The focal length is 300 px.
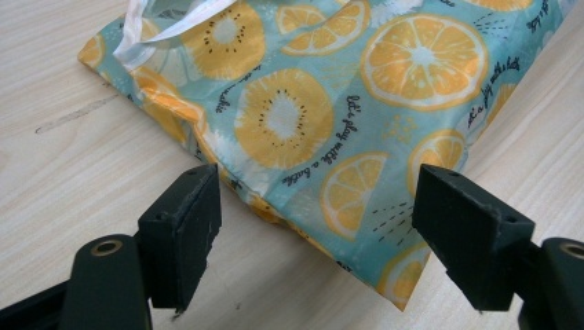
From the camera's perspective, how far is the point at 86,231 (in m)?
0.146

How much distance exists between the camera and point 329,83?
125 mm

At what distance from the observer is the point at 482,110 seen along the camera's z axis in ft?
0.432

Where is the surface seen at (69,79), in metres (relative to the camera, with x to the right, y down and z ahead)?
(-0.140, -0.054, 0.187)

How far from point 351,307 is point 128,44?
0.607 ft

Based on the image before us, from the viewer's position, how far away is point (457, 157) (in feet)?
0.366

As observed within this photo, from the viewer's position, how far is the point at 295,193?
11.6cm

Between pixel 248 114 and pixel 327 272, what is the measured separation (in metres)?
0.084

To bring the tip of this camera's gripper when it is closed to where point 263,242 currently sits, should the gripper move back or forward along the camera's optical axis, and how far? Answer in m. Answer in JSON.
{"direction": "forward", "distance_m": 0.036}

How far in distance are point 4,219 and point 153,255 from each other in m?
0.138

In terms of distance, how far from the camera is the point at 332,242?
0.105m

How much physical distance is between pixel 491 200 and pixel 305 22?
142 millimetres

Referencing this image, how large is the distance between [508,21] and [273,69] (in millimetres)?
116

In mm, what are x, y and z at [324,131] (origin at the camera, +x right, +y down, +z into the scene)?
(13, -13, 119)

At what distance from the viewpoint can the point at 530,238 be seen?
0.066m

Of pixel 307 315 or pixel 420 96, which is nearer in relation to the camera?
pixel 420 96

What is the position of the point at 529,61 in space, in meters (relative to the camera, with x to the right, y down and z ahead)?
(0.126, -0.055, 0.158)

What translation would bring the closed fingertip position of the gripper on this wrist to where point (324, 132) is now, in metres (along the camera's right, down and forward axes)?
(0.003, -0.020, 0.005)

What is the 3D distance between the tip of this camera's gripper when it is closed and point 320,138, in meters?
0.019

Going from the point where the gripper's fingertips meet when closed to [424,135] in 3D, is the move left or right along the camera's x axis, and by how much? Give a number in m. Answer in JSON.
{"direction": "right", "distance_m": 0.036}

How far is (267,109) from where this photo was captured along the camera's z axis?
13.2 centimetres

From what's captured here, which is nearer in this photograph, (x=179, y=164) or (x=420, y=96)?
(x=420, y=96)

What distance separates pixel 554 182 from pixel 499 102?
0.230ft

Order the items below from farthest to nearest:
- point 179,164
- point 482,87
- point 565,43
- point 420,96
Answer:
point 565,43 > point 179,164 > point 482,87 > point 420,96

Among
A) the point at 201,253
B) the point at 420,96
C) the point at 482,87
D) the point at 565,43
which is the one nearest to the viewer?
the point at 201,253

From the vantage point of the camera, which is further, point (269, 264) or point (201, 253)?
point (269, 264)

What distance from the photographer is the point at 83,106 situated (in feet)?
0.584
